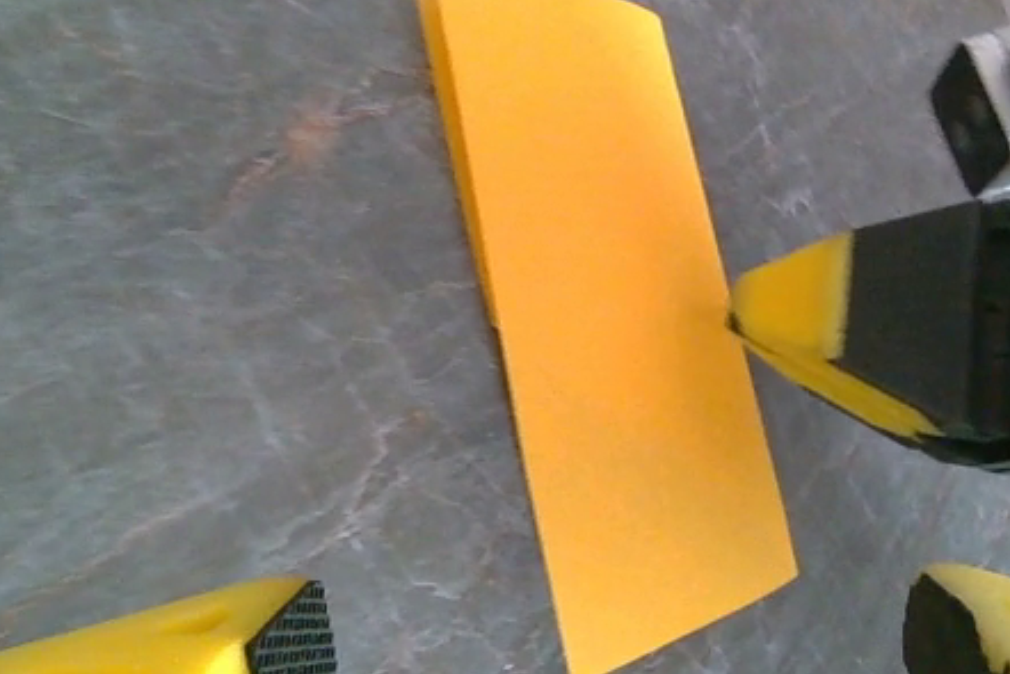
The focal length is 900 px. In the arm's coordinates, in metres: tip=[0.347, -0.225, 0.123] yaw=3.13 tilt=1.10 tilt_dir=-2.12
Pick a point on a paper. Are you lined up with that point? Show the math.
Paper: pixel (650, 476)
Spot straight below the gripper: (197, 646)
Gap right in the image ≈ 0.119 m
Gap up in the image ≈ 0.048 m
Image right, in the arm's axes = (cos(yaw), sin(yaw)) = (cos(3.13), sin(3.13)) = (-1.000, 0.012)
Image up, in the arm's axes = (-sin(yaw), cos(yaw)) = (-0.012, -1.000)
Move = gap right × image right + gap up × image up = 0.119 × (-1.000, 0.012) + 0.048 × (-0.012, -1.000) = (-0.120, -0.047) m
Target = tip + move = (0.347, -0.225) + (-0.120, -0.047) = (0.227, -0.272) m
Distance to move = √((-0.120)² + (-0.047)²) = 0.129 m
Lined up (within 0.02 m)? 0.129 ≥ 0.02, so no
